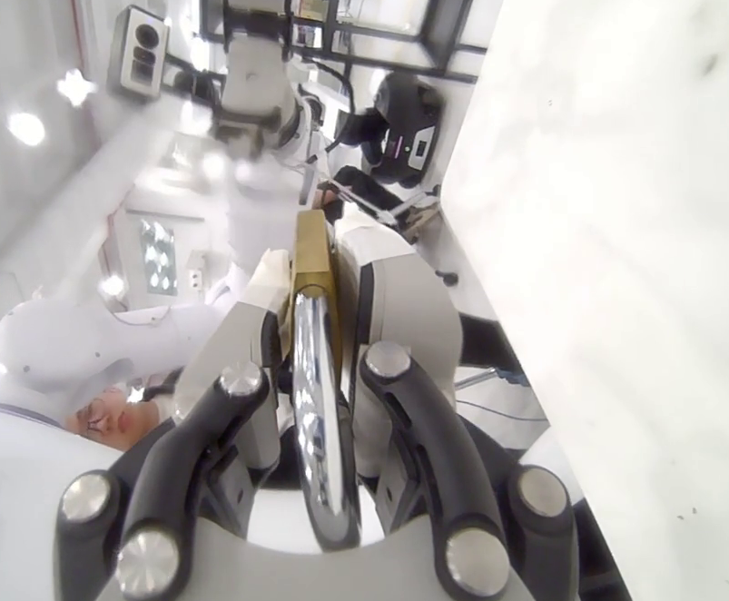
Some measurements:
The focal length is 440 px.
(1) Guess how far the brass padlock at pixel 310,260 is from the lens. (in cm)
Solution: About 9.6 centimetres.
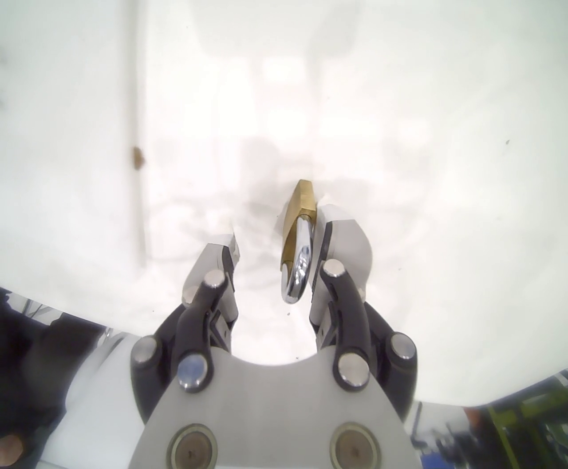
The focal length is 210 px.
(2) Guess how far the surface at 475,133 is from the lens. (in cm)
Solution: About 10.3 centimetres.
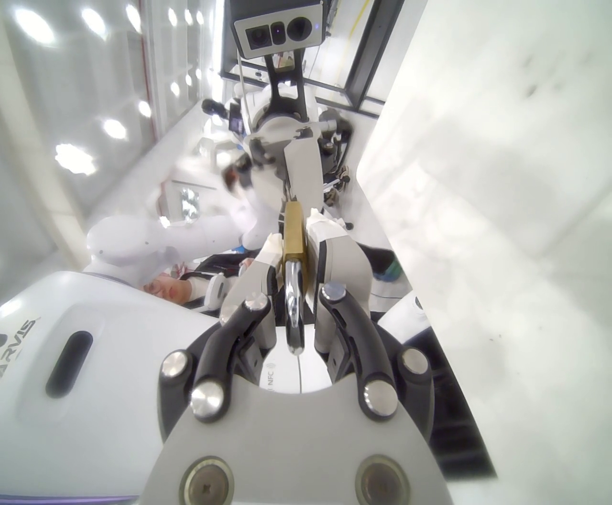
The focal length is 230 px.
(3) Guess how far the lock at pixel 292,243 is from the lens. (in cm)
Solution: About 9.7 centimetres.
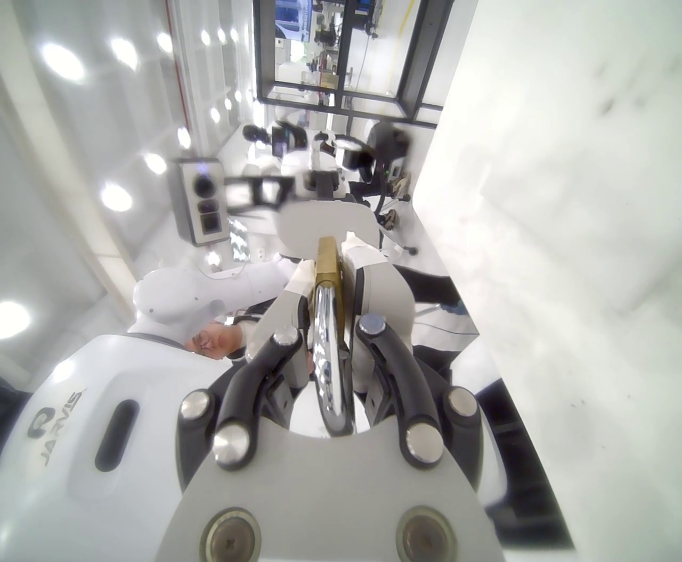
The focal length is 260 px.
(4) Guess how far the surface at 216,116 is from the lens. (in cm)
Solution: About 478.7 centimetres.
